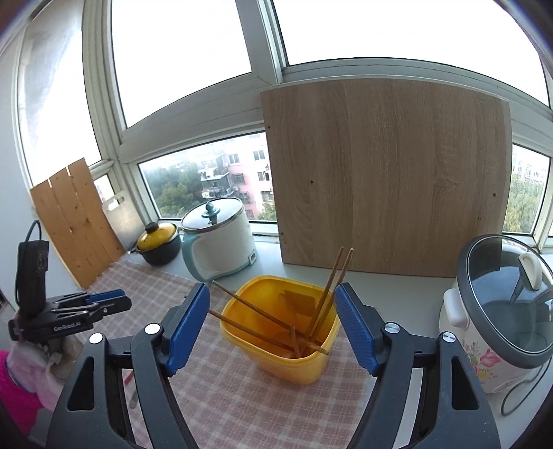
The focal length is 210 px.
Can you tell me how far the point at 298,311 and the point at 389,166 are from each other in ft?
1.001

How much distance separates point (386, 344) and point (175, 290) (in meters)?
0.555

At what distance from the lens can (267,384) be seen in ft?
0.926

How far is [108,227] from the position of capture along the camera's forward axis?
677mm

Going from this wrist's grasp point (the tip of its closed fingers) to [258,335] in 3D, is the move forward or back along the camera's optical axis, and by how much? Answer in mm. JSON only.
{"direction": "forward", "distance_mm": 164}

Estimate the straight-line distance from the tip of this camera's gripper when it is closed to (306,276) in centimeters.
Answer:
37.5

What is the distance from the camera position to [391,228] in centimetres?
38.9

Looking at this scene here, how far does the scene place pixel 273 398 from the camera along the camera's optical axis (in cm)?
25.8

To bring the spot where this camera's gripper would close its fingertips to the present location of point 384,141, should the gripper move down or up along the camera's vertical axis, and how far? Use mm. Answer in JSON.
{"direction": "up", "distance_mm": 198}

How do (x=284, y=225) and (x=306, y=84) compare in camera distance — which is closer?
(x=306, y=84)

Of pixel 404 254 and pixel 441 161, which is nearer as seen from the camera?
pixel 441 161

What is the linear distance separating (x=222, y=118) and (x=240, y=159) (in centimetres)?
15.3

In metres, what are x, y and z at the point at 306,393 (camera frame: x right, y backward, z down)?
(0.052, -0.257, 0.256)

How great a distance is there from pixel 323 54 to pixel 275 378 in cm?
66.1

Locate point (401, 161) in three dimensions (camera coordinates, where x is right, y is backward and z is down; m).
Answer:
(0.239, -0.328, -0.127)

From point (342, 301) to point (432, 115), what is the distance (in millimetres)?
385

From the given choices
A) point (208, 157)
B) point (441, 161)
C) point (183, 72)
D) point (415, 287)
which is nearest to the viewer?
point (441, 161)

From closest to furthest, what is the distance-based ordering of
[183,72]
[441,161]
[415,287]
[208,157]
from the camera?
[441,161], [415,287], [183,72], [208,157]

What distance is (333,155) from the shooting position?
38.1cm

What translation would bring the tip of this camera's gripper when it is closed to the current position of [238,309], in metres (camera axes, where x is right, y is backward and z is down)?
(-0.050, -0.159, 0.078)

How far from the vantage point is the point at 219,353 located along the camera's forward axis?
1.133ft

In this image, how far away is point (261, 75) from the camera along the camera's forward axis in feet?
1.242

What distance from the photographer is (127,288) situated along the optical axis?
0.549 m

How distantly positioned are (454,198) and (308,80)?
37.2 cm

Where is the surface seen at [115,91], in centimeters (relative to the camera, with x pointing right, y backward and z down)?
(-61.7, -52.3, -54.2)

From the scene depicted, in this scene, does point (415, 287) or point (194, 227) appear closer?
point (415, 287)

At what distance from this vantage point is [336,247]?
0.461m
